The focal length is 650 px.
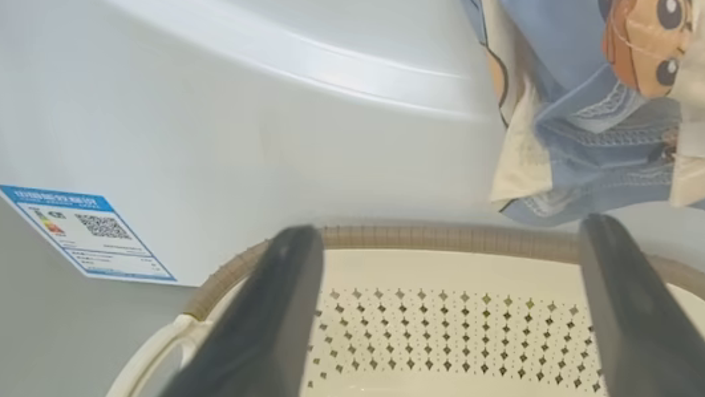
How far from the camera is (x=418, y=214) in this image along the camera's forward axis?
335 mm

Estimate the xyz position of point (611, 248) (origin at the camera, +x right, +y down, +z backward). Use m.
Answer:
(0.036, 0.007, -0.088)

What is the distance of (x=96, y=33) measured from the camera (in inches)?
10.71

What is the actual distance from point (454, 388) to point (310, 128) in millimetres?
205

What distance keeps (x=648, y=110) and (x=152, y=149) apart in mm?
235

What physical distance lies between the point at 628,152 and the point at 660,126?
0.016 metres

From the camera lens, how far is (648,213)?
29.4cm

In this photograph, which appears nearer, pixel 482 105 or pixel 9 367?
pixel 482 105

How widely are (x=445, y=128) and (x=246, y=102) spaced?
86mm

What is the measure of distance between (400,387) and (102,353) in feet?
0.682

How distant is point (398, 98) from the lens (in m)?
0.270

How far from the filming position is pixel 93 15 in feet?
0.863

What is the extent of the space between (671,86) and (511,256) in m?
0.178

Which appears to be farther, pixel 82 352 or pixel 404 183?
pixel 82 352

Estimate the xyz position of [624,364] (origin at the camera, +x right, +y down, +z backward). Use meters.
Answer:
(0.034, 0.021, -0.079)

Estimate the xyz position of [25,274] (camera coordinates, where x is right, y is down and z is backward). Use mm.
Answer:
(-234, 53, -528)

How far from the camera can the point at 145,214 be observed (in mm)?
390

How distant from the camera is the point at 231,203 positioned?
36.3 centimetres

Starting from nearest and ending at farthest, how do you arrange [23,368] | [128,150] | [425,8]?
[425,8], [128,150], [23,368]

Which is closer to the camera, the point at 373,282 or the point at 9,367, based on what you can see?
the point at 373,282

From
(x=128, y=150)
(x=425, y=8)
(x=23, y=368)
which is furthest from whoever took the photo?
(x=23, y=368)

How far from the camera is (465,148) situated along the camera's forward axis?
0.283 meters

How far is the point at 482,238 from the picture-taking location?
0.328 meters
